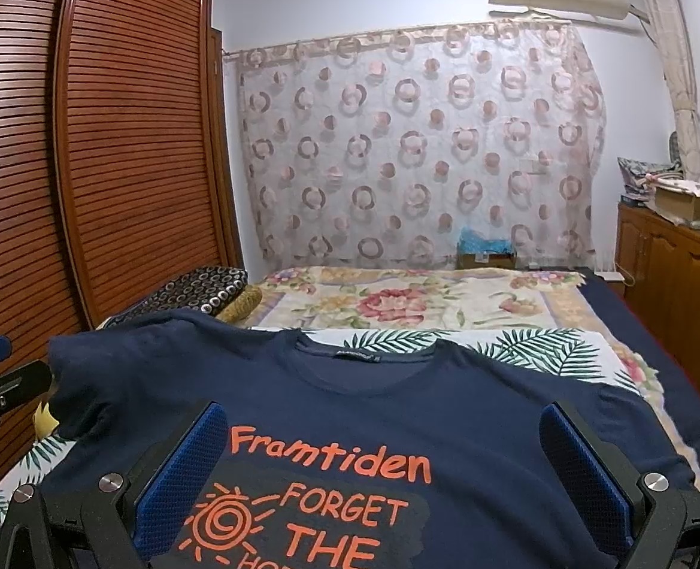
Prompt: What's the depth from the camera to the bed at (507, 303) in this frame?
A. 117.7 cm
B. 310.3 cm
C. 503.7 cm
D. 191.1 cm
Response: A

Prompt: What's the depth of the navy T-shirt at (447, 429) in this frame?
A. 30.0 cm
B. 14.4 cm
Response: A

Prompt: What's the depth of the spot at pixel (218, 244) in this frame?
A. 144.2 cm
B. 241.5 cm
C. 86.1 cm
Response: A

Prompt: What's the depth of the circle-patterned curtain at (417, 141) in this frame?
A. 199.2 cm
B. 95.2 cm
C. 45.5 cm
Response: A

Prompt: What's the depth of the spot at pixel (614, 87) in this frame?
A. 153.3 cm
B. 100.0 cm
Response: A

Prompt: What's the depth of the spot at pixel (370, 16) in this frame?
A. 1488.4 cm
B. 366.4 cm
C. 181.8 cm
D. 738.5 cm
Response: C

